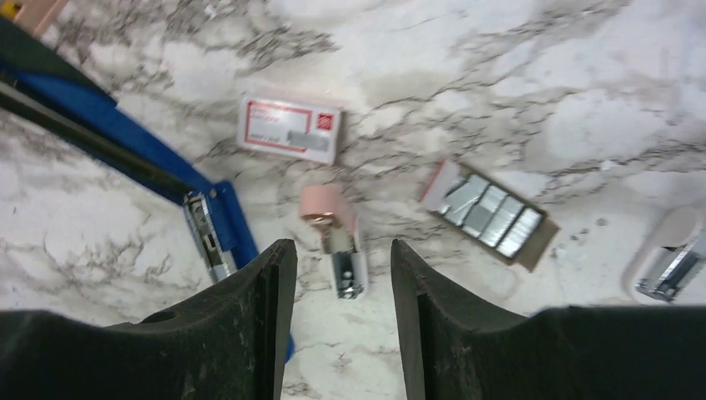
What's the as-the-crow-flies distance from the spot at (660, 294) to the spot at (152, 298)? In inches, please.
14.5 in
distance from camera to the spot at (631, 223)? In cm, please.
23.1 cm
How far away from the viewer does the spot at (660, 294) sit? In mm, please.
221 mm
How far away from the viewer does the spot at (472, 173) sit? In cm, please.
23.5 cm
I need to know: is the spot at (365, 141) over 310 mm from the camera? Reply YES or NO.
NO
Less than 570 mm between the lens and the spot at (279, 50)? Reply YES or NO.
YES
